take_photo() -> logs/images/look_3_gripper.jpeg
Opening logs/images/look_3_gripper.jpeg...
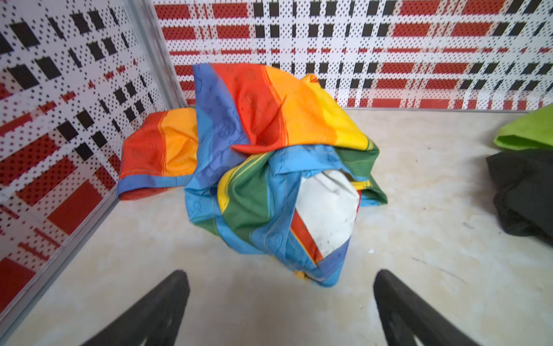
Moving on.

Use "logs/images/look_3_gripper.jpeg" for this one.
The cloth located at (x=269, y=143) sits 126 mm from the gripper's fingertips.
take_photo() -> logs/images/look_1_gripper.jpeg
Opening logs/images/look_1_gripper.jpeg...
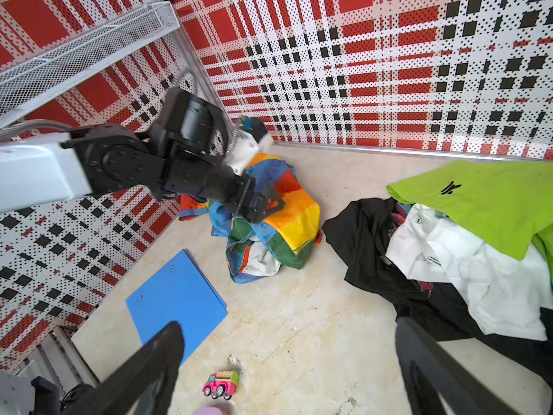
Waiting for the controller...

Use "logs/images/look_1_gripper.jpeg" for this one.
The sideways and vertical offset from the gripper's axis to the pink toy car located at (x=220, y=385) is 108 mm to the left and 311 mm down.
